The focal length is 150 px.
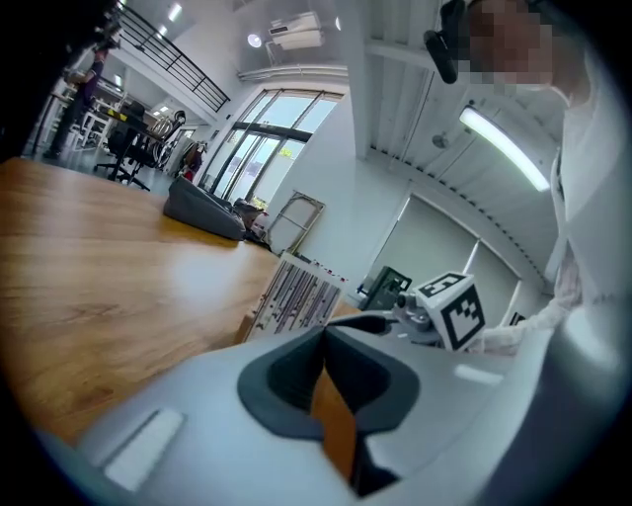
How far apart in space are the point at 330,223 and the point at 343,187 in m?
0.703

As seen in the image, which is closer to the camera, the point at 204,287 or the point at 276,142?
the point at 204,287

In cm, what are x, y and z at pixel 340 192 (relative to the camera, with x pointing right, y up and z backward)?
(38.2, 110.1, -250.8)

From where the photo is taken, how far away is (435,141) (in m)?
1.093

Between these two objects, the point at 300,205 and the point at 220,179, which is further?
the point at 220,179

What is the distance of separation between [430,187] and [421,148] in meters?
0.728

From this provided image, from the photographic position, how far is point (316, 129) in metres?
2.604

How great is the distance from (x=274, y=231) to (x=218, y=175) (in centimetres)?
319.5

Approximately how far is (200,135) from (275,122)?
3.002 m

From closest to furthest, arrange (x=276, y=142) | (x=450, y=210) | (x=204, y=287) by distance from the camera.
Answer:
(x=204, y=287)
(x=450, y=210)
(x=276, y=142)

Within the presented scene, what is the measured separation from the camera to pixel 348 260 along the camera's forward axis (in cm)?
247.4

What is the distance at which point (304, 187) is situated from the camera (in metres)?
2.642

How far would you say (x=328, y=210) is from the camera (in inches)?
100.24

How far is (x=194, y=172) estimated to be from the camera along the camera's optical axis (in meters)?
3.592

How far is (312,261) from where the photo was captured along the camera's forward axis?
8.390ft

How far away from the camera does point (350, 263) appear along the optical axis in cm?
246.8

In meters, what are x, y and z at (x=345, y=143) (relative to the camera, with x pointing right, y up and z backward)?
(0.511, 2.133, -2.472)
